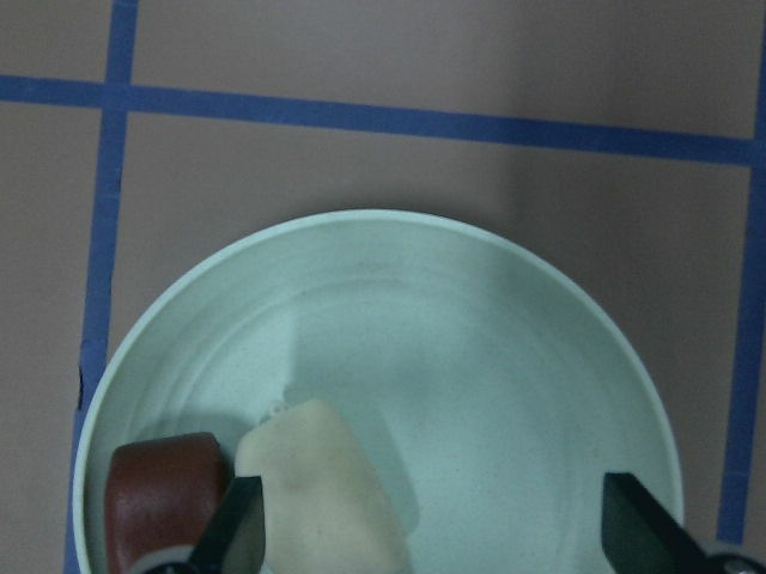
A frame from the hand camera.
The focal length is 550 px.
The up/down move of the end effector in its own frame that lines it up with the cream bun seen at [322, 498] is 0.9 inches down.
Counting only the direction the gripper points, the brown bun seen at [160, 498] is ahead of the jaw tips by 0.5 inches.
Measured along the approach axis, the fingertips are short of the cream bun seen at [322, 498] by 1.6 inches.
